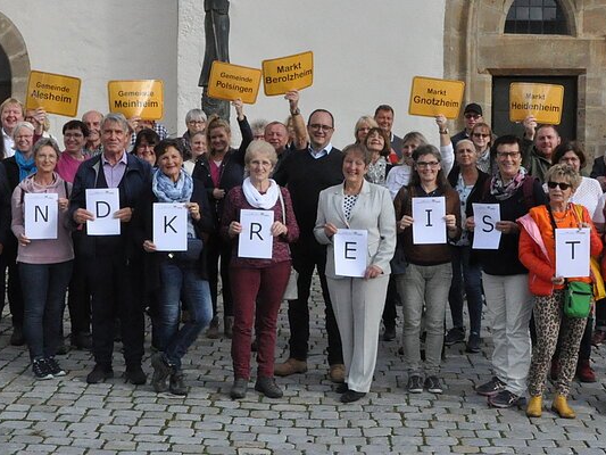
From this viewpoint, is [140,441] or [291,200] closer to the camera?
[140,441]

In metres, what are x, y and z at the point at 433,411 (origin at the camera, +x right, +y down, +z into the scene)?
(0.81, 1.14, 7.71)

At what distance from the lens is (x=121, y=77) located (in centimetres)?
1621

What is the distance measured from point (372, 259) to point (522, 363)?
1.15 meters

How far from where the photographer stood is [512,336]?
7.87 m

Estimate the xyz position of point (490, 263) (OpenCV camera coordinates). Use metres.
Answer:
(1.18, 0.23, 7.85)

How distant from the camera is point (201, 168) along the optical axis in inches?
363

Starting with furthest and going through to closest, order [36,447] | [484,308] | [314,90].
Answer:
1. [314,90]
2. [484,308]
3. [36,447]

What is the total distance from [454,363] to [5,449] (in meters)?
3.65

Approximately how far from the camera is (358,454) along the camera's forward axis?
6694 mm

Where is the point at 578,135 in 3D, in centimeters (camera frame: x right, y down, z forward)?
(359, -119, 1625)

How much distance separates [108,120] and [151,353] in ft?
6.80

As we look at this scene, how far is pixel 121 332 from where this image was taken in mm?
8926

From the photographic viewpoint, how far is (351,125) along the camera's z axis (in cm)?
1563

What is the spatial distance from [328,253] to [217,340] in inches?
83.8

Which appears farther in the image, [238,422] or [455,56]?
[455,56]

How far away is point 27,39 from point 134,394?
9397 mm

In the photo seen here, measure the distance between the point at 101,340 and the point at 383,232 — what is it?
2.03m

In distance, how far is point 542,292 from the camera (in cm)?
753

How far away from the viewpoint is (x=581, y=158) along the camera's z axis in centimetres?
879

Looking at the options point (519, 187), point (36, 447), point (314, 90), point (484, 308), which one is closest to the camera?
point (36, 447)

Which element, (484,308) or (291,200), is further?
(484,308)

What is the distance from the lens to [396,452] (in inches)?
266
